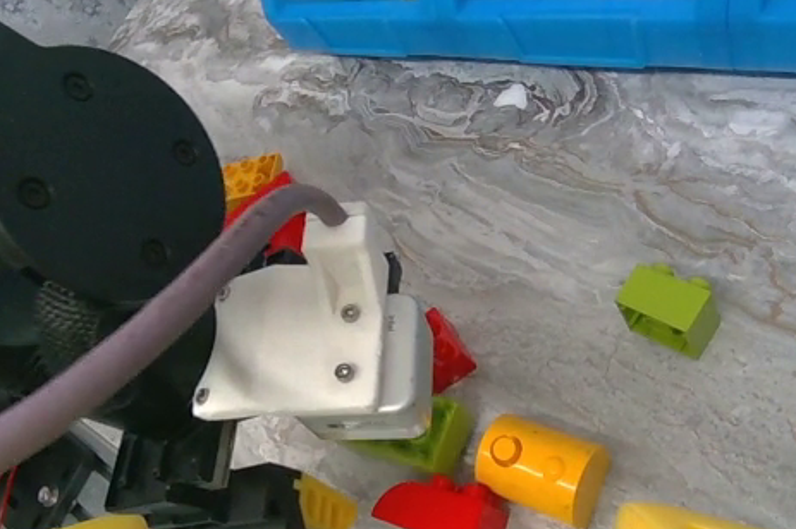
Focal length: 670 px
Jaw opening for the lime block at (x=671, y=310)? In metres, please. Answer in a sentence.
Measured across, the lime block at (x=671, y=310) comes to 0.042 m.
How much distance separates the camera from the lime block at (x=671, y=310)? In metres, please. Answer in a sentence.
Seen from the camera, the lime block at (x=671, y=310) lies at a depth of 0.260 m.
